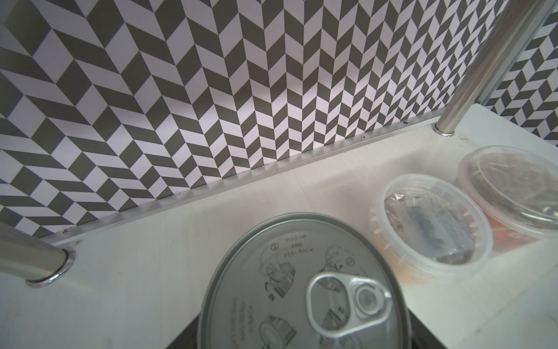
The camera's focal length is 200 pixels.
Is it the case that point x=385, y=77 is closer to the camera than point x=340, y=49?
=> nope
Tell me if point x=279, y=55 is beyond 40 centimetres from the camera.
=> nope
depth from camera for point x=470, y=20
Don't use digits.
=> thirty-three centimetres
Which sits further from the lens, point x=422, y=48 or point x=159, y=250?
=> point x=422, y=48
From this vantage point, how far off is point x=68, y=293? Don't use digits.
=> fifteen centimetres
